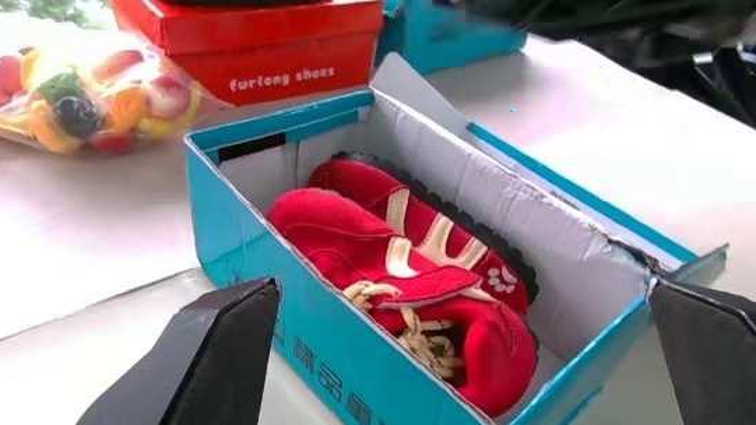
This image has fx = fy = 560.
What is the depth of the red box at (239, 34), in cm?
43.1
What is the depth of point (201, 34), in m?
0.377
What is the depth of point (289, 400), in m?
0.257
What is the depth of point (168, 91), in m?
0.343
